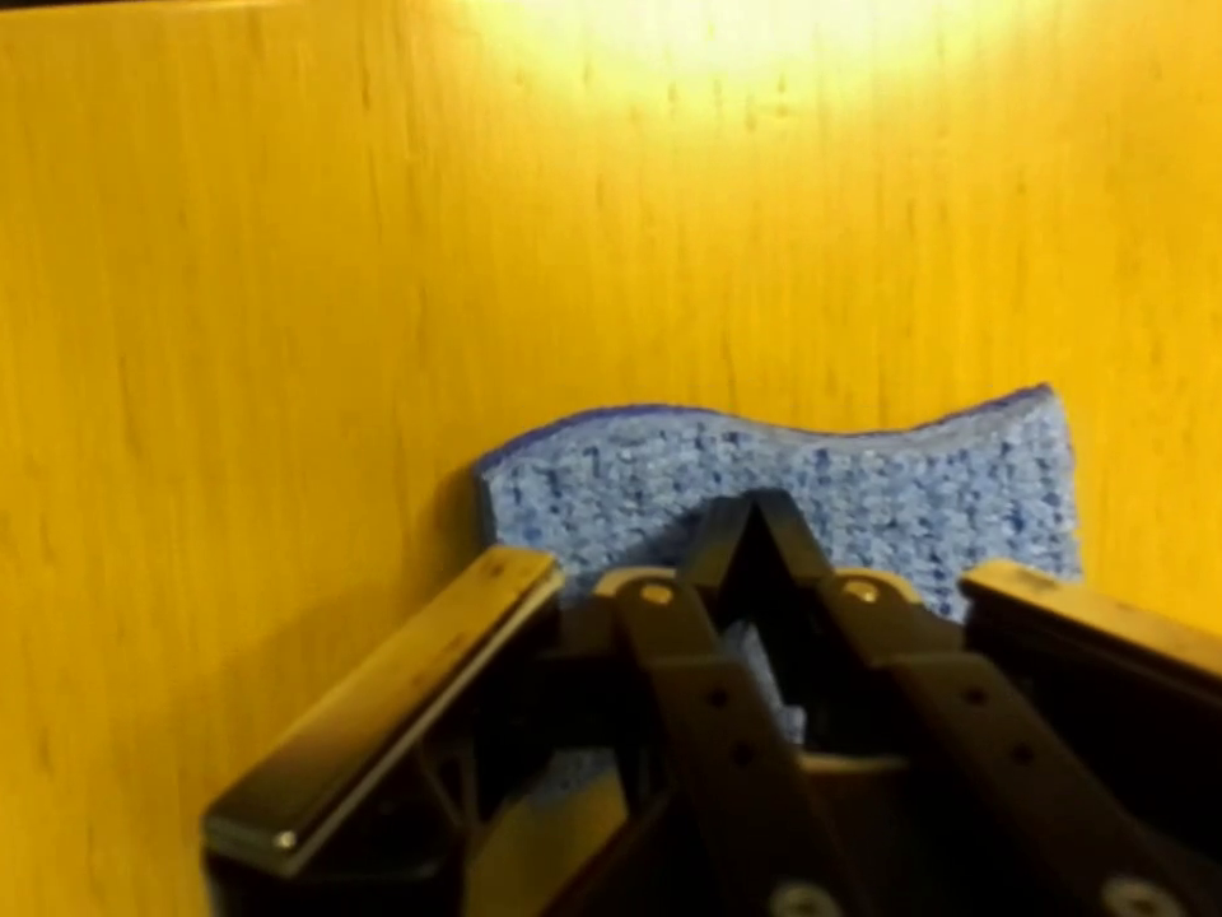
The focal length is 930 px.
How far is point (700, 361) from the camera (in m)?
0.185
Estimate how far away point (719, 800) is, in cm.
8.4
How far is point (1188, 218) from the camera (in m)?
0.191
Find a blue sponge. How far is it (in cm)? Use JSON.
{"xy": [933, 498], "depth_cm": 15.5}
